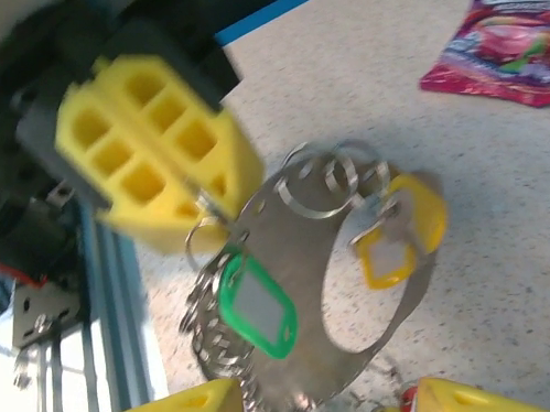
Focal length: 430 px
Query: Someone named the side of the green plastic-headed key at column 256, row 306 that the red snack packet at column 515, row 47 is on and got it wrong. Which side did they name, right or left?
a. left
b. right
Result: a
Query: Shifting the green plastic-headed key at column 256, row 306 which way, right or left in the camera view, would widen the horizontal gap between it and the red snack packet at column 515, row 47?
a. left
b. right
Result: a
